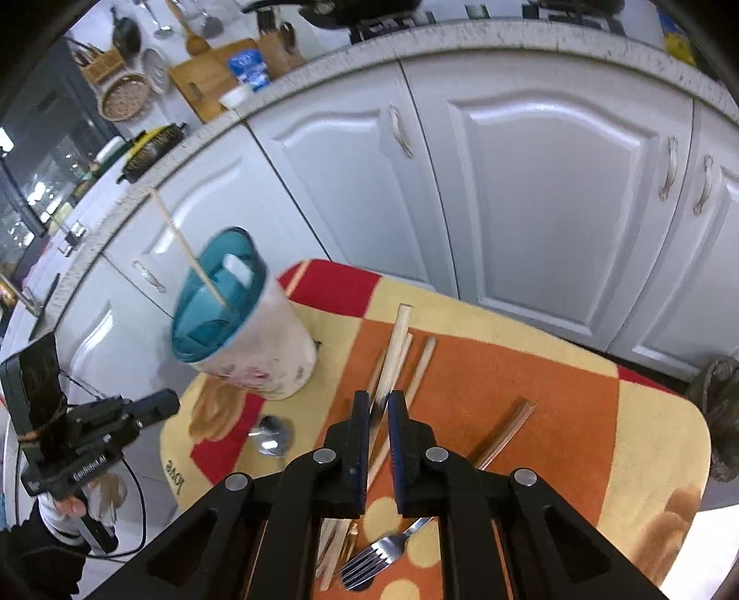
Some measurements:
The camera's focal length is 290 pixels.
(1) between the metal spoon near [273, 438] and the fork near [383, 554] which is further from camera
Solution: The metal spoon
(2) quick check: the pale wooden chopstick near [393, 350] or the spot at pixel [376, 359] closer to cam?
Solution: The pale wooden chopstick near [393, 350]
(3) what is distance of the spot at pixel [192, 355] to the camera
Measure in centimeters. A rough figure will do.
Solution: Roughly 20 cm
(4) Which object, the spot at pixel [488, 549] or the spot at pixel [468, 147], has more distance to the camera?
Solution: The spot at pixel [468, 147]
